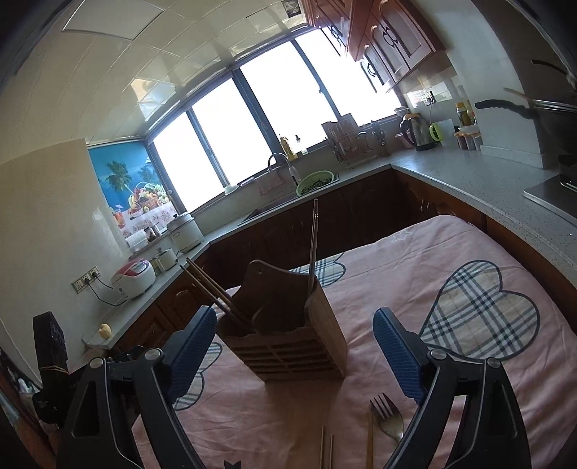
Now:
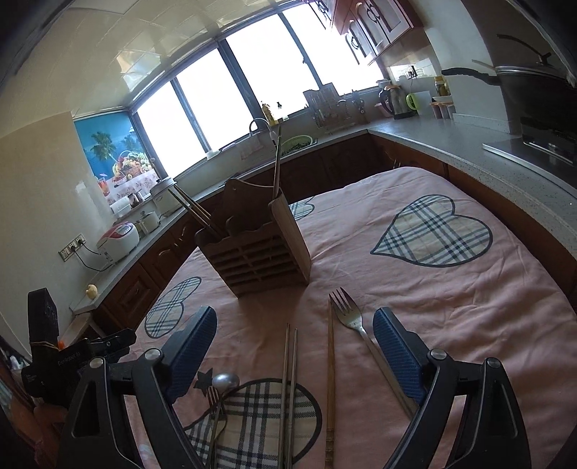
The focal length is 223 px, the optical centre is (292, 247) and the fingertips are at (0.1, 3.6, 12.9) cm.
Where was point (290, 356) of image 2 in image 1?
[325, 462]
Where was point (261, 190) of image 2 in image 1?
[292, 276]
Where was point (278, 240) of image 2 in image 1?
[314, 343]
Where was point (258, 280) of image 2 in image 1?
[289, 372]
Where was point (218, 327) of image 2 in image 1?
[243, 415]
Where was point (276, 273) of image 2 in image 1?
[310, 369]
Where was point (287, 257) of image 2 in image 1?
[324, 358]
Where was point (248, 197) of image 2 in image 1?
[276, 282]
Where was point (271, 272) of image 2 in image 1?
[304, 368]
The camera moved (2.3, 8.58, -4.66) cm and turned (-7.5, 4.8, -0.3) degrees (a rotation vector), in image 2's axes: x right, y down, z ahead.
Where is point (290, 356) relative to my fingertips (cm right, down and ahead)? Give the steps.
Same point in image 1: (325, 462)
Lens distortion: too large to triangulate
Depth by eye ~ 22.9 cm
Right of the camera ~ -0.2 cm
Down from the camera ~ 12.3 cm
From the fingertips = (right, down, depth) - fingertips = (-0.2, 12.3, 22.9) - (0.1, 3.6, 12.9) = (-0.3, 8.7, 10.0) cm
If I closed now, would that point be between the fingertips? no
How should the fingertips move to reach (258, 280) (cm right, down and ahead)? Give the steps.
Same point in image 1: (289, 372)
Lens distortion: too large to triangulate
Depth by eye ~ 34.0 cm
Right of the camera ~ -5.3 cm
Down from the camera ~ 5.2 cm
From the fingertips = (right, down, depth) - fingertips = (-5.3, 5.2, 34.0) - (0.1, 3.6, 12.9) = (-5.4, 1.6, 21.1) cm
If I closed now, would that point be between the fingertips? no
